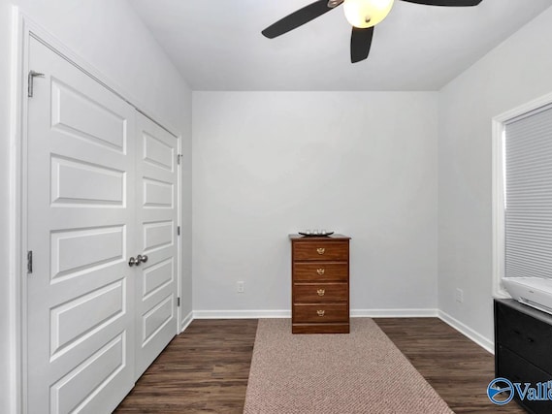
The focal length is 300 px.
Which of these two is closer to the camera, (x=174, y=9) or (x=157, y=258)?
(x=174, y=9)

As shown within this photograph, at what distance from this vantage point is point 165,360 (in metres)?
2.49

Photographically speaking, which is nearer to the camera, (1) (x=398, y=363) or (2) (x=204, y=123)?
(1) (x=398, y=363)

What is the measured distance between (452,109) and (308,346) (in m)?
2.88

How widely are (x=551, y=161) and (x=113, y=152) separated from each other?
2.96 metres

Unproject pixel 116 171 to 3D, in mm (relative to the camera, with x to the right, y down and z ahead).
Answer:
(-993, -224, 1859)

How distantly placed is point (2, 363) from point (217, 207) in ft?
8.09

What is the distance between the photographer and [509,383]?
1.92 meters

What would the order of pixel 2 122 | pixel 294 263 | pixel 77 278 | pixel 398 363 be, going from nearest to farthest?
pixel 2 122 < pixel 77 278 < pixel 398 363 < pixel 294 263

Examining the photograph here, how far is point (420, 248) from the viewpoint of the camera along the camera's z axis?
3.48m

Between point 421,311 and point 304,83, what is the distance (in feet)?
9.63

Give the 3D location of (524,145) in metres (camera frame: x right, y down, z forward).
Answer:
(1.96, -0.48, 2.33)

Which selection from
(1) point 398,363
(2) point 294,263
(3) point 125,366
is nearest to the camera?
(3) point 125,366

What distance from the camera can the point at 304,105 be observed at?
349cm

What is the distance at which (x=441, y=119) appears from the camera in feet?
11.2

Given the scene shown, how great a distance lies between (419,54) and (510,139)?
1.06 meters

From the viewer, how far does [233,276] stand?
3.46 metres

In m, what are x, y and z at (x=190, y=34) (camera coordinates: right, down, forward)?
(-0.67, -1.36, 2.35)

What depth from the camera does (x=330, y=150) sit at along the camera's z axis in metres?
3.49

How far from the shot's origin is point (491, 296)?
2.61 m

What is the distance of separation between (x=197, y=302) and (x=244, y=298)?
0.55 metres

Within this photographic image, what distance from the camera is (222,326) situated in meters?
3.23

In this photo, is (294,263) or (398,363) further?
(294,263)
